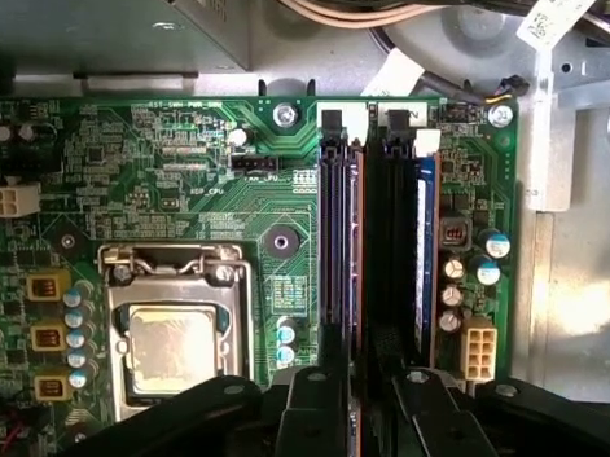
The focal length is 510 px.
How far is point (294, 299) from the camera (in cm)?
18.1
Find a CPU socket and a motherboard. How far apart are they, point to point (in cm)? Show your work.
CPU socket: pixel (180, 328), depth ≈ 17.8 cm
Motherboard: pixel (112, 255), depth ≈ 17.4 cm
Offset across the image ≈ 3.4 cm
Depth offset = 17.8 - 17.4 = 0.4 cm
Distance = sqrt(offset across the image^2 + depth offset^2) = sqrt(3.4^2 + 0.4^2) = 3.4 cm
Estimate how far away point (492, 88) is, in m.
0.180
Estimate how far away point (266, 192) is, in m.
0.176
